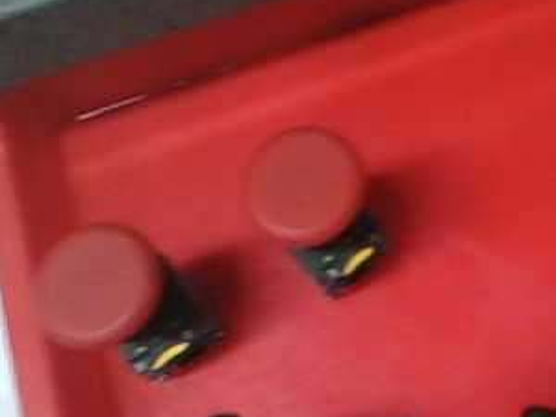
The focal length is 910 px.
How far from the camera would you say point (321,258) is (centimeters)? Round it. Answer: approx. 31 cm
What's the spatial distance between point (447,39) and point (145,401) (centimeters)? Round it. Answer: approx. 18 cm
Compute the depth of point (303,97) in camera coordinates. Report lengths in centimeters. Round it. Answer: approx. 37 cm
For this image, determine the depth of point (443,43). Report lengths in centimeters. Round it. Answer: approx. 36 cm
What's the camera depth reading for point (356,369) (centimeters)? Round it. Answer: approx. 33 cm
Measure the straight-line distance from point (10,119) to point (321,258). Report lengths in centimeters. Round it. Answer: approx. 13 cm
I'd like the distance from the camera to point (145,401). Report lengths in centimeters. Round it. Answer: approx. 34 cm
